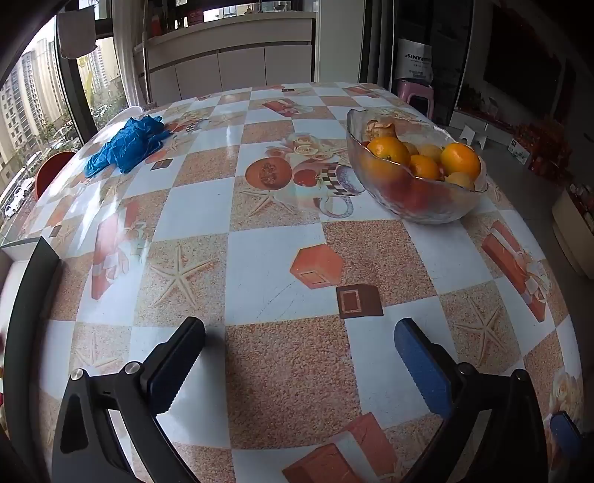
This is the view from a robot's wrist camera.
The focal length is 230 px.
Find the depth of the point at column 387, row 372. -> 9.9 centimetres
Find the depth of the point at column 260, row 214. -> 16.1 centimetres
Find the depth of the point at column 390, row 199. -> 14.3 centimetres
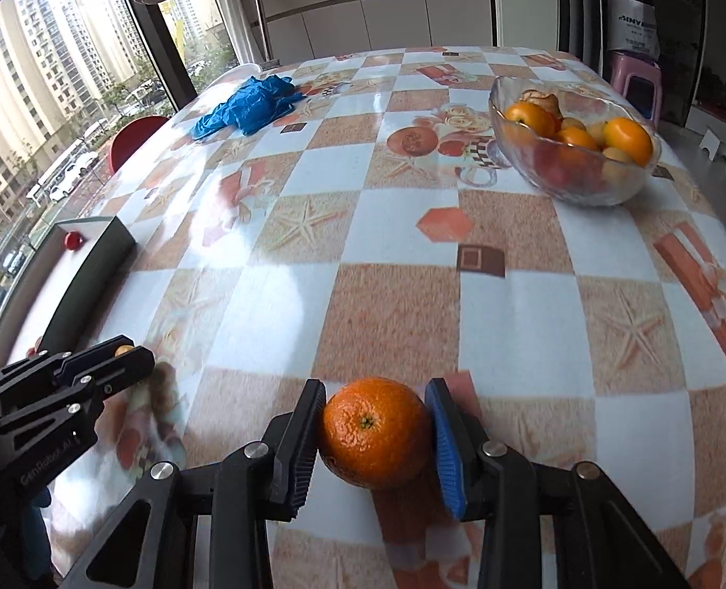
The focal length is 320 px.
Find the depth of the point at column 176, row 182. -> 29.6 centimetres
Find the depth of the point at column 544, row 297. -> 14.0 centimetres
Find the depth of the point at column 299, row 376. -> 14.2 centimetres
